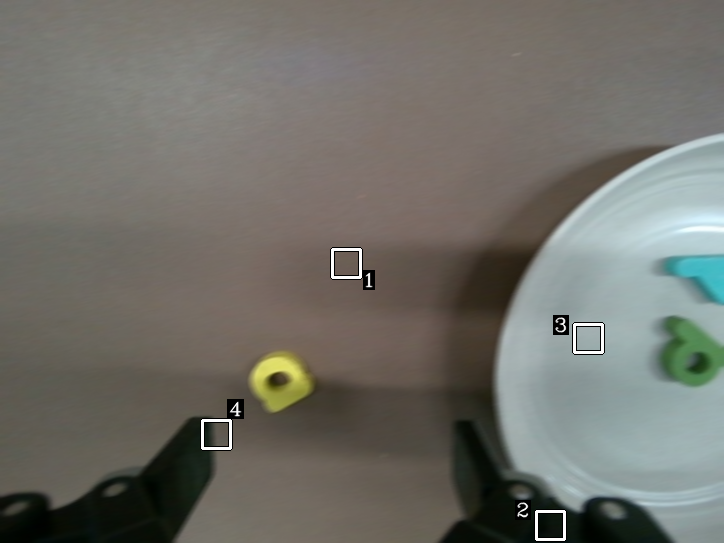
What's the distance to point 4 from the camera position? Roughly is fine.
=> That's 22 cm.
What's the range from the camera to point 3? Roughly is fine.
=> I'd say 20 cm.
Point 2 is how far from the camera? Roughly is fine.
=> Its depth is about 10 cm.
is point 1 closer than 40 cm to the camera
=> Yes.
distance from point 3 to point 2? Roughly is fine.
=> It's about 12 cm.
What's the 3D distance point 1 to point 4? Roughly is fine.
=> 11 cm
